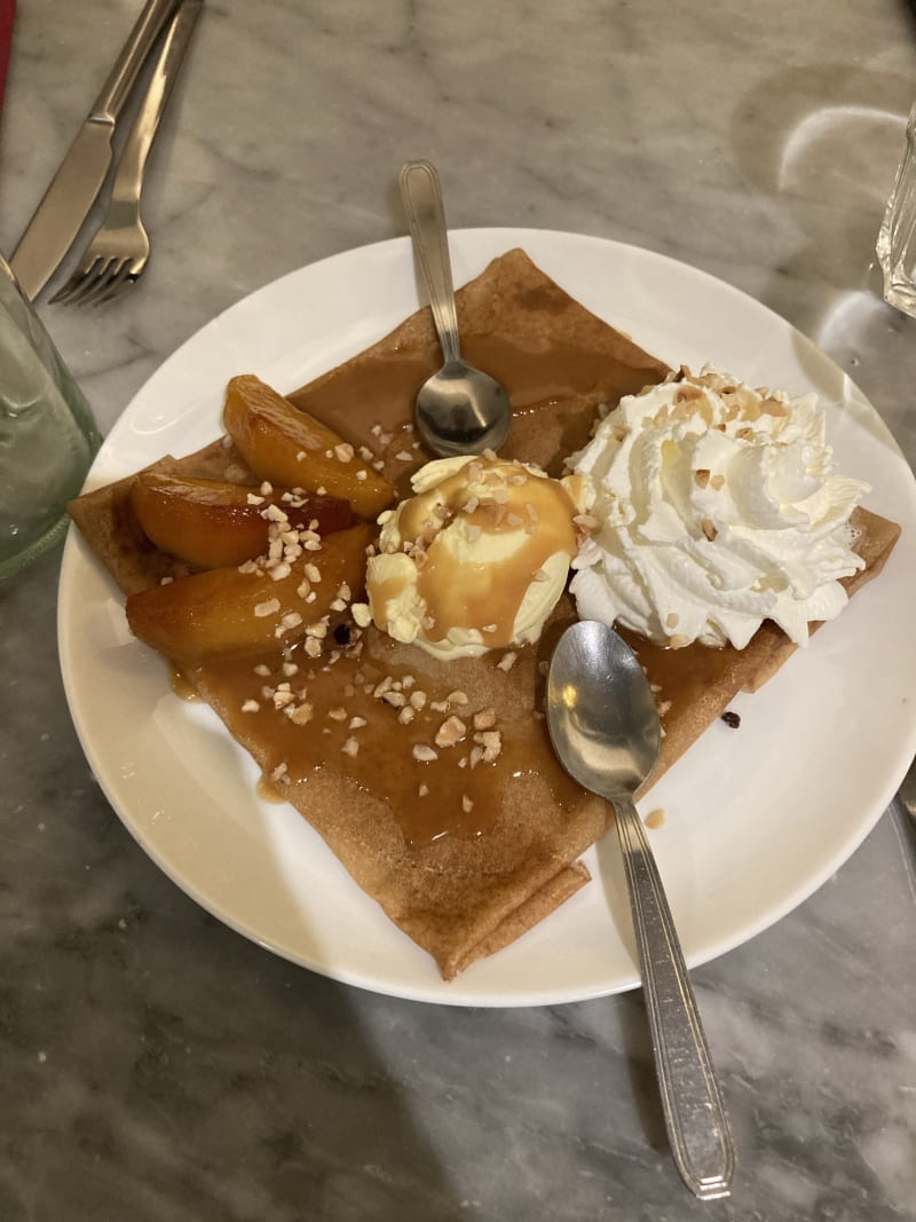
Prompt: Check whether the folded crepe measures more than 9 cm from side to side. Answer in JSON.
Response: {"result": true}

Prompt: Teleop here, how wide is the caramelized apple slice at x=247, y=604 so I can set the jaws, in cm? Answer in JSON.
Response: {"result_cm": 2.8}

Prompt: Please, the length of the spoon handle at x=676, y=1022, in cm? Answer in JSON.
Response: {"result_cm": 11.4}

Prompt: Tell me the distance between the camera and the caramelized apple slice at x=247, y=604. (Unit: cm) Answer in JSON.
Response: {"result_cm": 38.7}

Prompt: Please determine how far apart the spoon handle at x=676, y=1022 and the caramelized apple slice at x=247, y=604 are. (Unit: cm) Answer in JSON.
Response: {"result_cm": 18.0}

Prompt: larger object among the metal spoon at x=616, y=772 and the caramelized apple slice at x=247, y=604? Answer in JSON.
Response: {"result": "metal spoon"}

